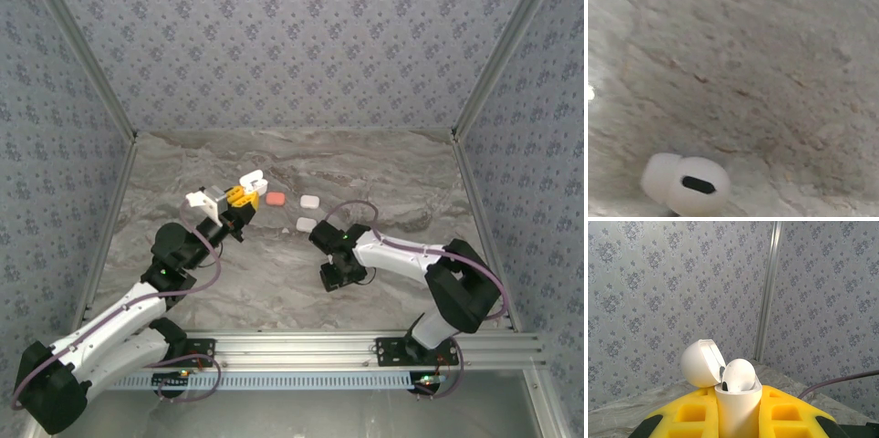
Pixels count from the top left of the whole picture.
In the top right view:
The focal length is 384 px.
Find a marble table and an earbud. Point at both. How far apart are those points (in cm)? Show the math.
Marble table: at (850, 15), depth ~ 8.8 cm
Earbud: at (687, 189), depth ~ 9.2 cm
Offset across the image ~ 5.6 cm
Depth offset = 9.2 - 8.8 = 0.4 cm
Total distance = sqrt(offset across the image**2 + depth offset**2) = sqrt(5.6**2 + 0.4**2) = 5.6 cm
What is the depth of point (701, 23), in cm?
8.9
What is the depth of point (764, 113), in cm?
9.8
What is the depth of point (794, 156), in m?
0.103
